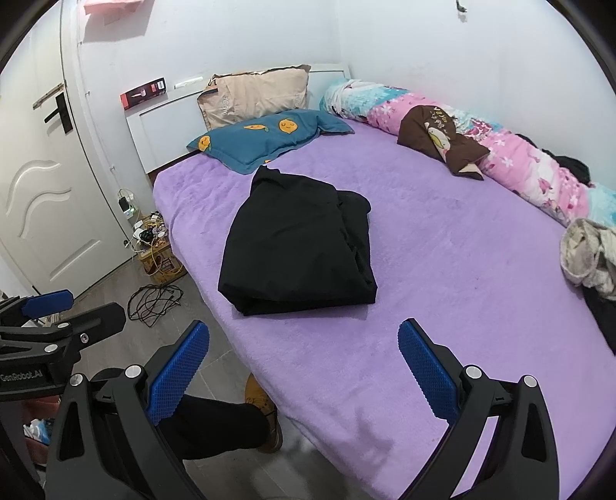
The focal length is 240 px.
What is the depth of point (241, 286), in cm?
35.9
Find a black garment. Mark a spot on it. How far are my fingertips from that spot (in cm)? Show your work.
Where the fingertips would meet: pixel (305, 323), depth ≈ 12.9 cm
Black garment: pixel (300, 246), depth ≈ 37.2 cm
Forward = object depth - fingertip depth = 37.2 - 12.9 = 24.3 cm
Right of the fingertips ≈ -0.5 cm
Down from the fingertips ≈ -5.3 cm
Straight-line distance = √(forward² + right² + down²) = √(24.3² + (-0.5)² + (-5.3)²) = 24.9 cm
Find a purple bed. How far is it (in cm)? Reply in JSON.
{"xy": [462, 269], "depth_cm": 40.5}
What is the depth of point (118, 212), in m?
1.027
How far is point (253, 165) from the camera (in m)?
0.814
